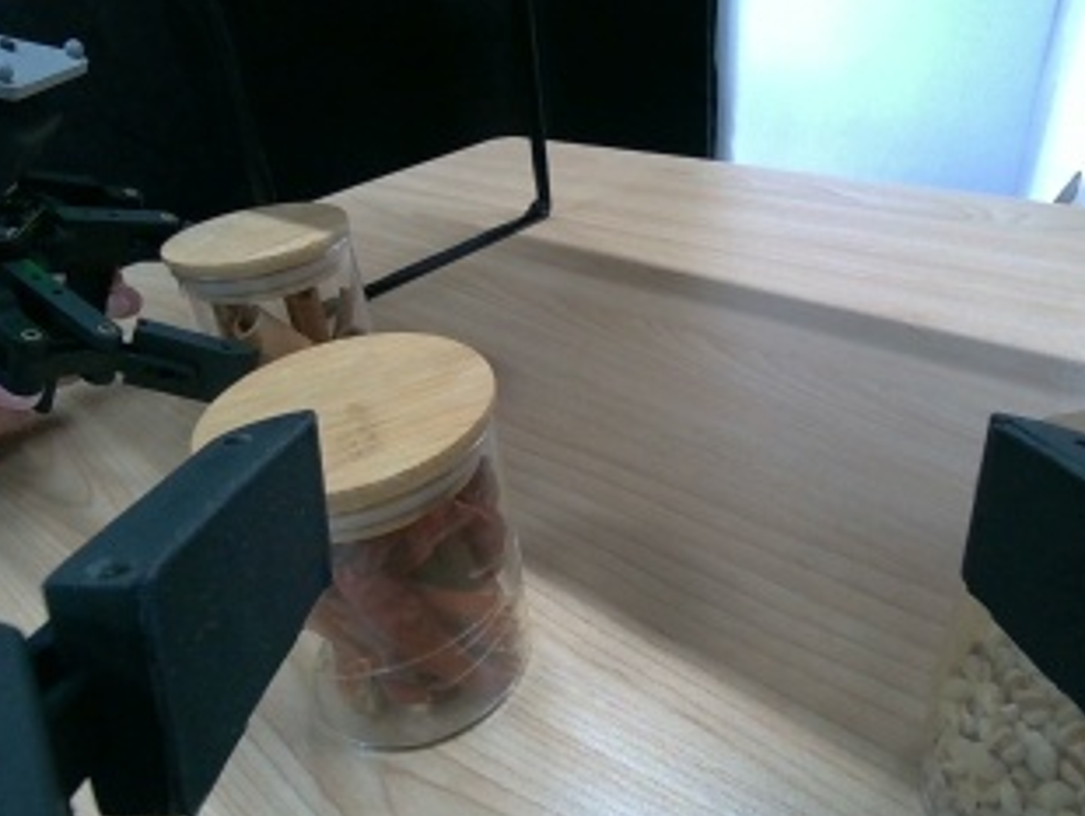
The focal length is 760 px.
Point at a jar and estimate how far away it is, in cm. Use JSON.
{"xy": [418, 614], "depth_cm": 17.2}
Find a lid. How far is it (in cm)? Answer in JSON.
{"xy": [257, 239], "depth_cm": 27.2}
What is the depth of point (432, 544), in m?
0.165
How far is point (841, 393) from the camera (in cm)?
31.3
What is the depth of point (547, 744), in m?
0.190
